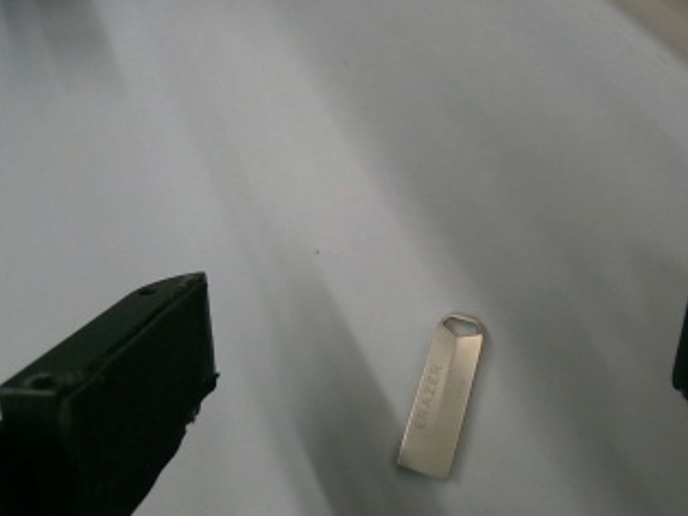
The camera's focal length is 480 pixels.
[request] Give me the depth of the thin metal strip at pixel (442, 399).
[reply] About 114 mm.
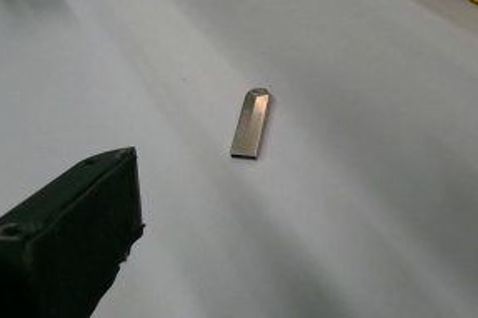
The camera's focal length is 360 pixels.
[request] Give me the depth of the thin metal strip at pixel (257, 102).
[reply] About 177 mm.
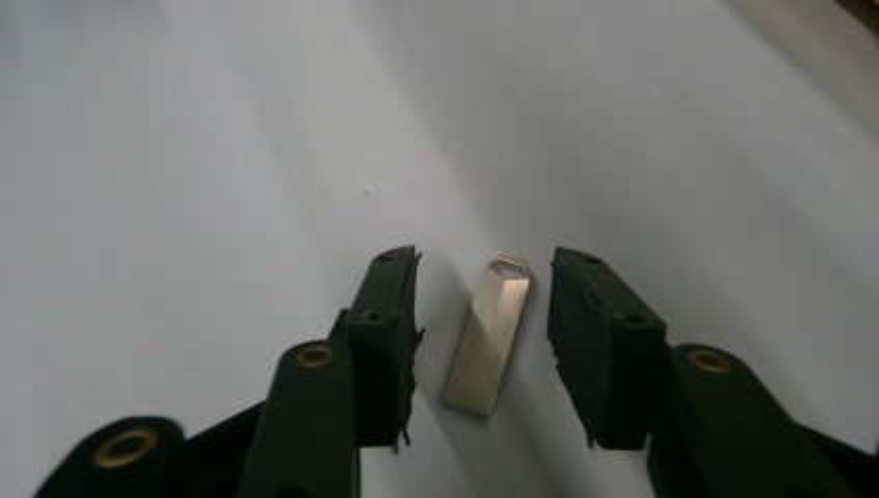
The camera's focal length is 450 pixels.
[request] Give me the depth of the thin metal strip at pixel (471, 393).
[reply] About 105 mm.
